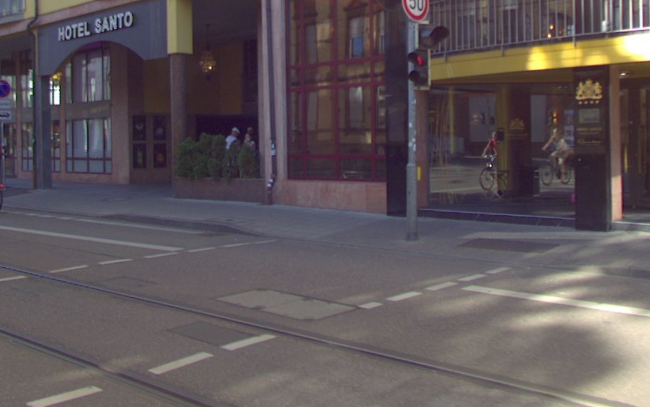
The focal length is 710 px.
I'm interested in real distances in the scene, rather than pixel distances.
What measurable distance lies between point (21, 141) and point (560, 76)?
23.1 m

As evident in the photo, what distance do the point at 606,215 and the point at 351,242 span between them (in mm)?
3780

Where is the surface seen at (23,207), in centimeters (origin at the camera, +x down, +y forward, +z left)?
(7, 1797, 769)

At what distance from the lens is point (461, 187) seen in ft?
44.2

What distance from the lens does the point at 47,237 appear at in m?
11.8

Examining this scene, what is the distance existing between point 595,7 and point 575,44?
0.55 m

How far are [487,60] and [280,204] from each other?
18.7ft

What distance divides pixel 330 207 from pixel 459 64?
13.3ft

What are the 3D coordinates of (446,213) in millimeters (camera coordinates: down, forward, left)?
(158, 12429, -2113)

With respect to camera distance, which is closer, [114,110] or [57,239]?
[57,239]

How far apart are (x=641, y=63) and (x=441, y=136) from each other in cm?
367

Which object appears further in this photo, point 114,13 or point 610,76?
point 114,13

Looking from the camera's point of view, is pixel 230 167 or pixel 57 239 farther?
pixel 230 167

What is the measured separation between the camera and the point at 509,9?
11420 mm

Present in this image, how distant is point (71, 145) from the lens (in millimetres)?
25886

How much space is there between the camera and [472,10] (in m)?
12.2

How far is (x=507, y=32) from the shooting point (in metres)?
11.9

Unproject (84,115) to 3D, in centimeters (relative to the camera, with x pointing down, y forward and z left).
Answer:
(-309, 2525, 871)

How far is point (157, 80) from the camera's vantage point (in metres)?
24.4

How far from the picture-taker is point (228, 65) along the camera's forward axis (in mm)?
26070

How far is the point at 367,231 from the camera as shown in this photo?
11.7 meters

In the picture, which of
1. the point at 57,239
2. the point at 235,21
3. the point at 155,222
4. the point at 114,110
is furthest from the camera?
the point at 114,110

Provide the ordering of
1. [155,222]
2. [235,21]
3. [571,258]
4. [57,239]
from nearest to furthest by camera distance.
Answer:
[571,258]
[57,239]
[155,222]
[235,21]
